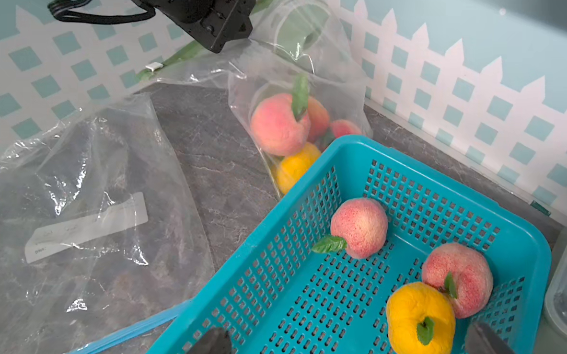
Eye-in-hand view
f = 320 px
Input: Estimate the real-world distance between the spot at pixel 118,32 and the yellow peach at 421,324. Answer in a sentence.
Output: Going straight from the spot at pixel 118,32 to the yellow peach at 421,324 covers 67.9cm.
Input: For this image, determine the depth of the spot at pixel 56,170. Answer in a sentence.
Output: Relative to the camera, the spot at pixel 56,170 sits at a depth of 56.1cm.
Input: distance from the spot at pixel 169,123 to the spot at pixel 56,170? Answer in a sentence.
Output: Measured point to point, the spot at pixel 169,123 and the spot at pixel 56,170 are 16.7cm apart.
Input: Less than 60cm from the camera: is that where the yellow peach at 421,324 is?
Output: Yes.
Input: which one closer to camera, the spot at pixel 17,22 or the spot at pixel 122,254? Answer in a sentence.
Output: In the comparison between the spot at pixel 17,22 and the spot at pixel 122,254, the closer to the camera is the spot at pixel 122,254.
